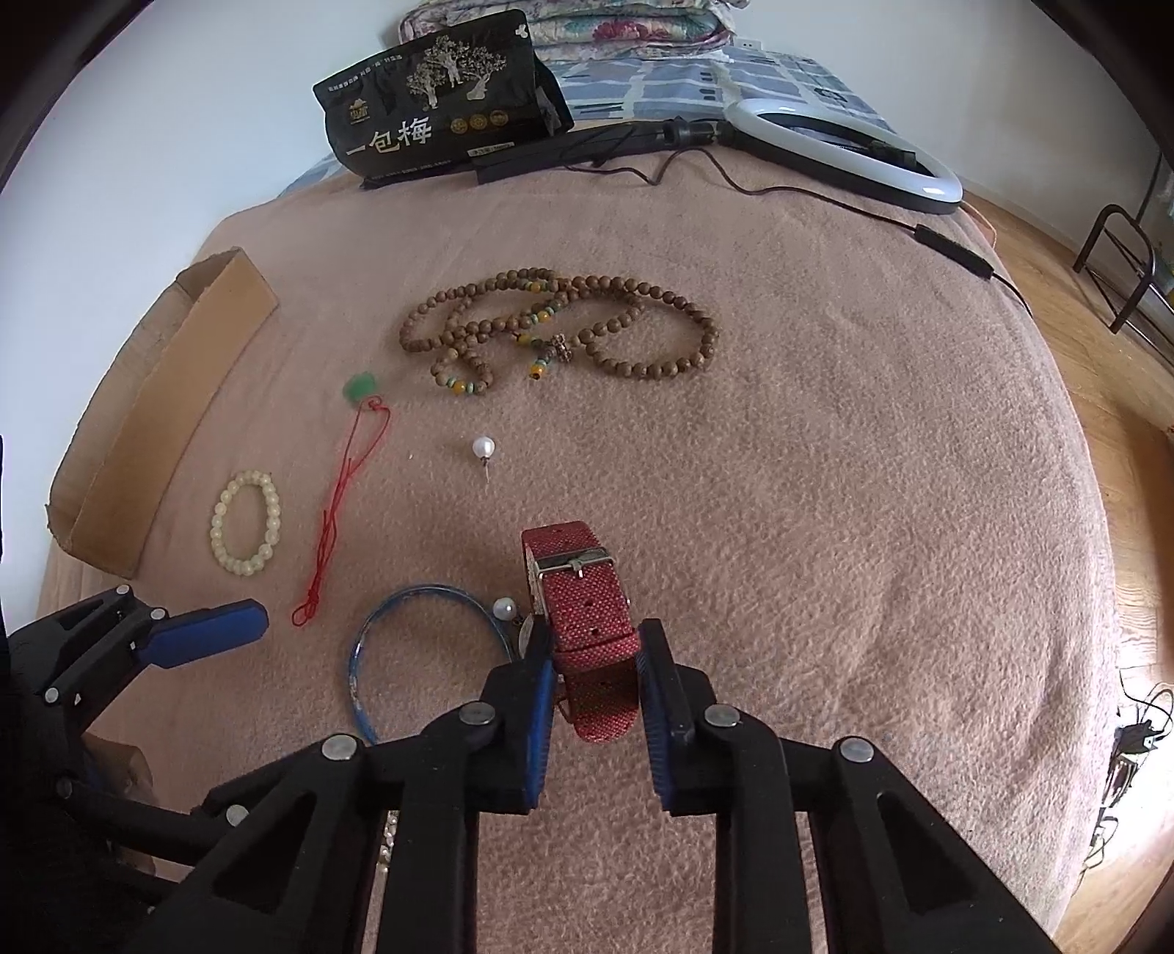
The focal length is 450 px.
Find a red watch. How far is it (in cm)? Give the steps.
Location: (584, 610)
Edges: (553, 639), (631, 618)
Apparent size = √((631 - 553)² + (639 - 618)²) = 81 px
Real size ≈ 1.9 cm
Distance = focal length · real size / apparent size = 450 · 1.9 / 81 = 10.6 cm
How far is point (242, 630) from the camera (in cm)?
13.3
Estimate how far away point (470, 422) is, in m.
0.19
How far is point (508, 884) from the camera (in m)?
0.12
